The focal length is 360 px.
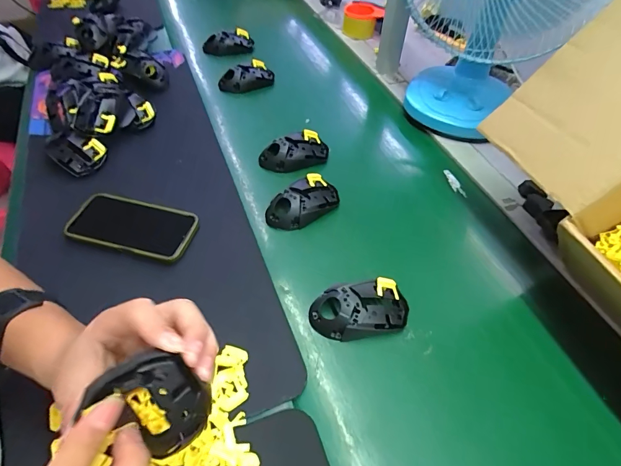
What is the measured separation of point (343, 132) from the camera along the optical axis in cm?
128.2

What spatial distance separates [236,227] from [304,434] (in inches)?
10.87

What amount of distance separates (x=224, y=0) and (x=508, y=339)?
137.5 cm

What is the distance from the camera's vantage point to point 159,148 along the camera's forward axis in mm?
608

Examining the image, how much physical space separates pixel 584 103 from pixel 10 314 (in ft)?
1.973

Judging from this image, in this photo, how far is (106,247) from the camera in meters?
0.485

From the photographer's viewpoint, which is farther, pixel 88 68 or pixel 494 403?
pixel 88 68

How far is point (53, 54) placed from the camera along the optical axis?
0.762 m

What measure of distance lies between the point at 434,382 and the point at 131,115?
0.617 meters

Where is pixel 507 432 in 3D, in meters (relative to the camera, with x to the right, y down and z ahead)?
(0.203, 0.206, 0.374)

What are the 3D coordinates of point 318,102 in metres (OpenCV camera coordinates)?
(0.029, -0.448, 1.250)

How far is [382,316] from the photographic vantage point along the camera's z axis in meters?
0.420

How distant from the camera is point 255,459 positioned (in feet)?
1.092

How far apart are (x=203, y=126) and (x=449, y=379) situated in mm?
547

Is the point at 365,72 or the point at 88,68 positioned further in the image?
the point at 365,72

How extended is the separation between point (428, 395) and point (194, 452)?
0.816 ft

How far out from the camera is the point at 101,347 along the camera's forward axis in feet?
0.804

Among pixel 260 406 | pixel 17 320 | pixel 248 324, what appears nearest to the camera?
pixel 17 320

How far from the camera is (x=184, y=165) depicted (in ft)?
1.926

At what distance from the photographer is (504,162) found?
0.616 meters

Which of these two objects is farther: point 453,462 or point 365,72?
point 365,72

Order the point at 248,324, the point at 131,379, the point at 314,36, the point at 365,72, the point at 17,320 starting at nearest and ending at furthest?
the point at 131,379 → the point at 17,320 → the point at 248,324 → the point at 365,72 → the point at 314,36

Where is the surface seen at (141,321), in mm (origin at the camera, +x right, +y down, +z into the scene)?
(-104, 55, 225)
